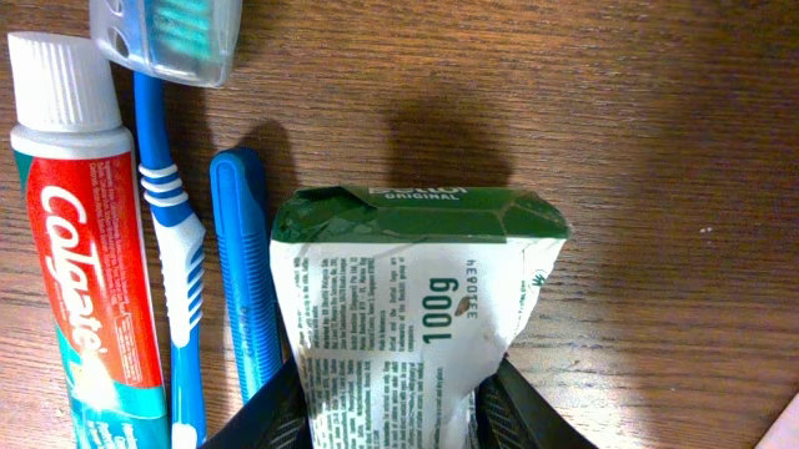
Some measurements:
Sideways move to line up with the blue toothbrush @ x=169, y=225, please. left 5.6 centimeters
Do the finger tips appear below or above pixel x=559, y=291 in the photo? below
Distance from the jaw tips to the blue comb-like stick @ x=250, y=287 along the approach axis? 1.5 centimeters
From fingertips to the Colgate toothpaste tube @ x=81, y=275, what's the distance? 7.9 centimeters
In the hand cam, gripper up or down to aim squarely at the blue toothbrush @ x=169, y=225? up
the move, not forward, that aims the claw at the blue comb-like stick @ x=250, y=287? left 3.7 centimeters, then up 1.3 centimeters
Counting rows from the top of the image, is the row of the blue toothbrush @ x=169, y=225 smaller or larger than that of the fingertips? smaller
